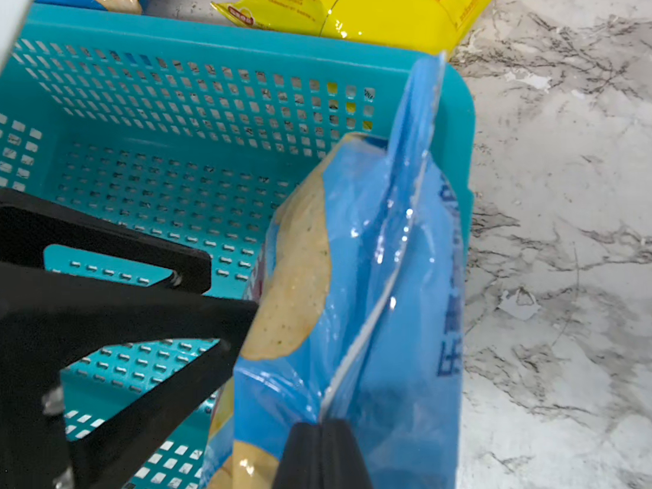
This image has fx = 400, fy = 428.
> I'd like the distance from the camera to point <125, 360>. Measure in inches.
11.6 inches
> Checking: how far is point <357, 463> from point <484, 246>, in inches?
9.2 inches
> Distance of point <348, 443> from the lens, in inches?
3.4 inches
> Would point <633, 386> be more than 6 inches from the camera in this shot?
yep
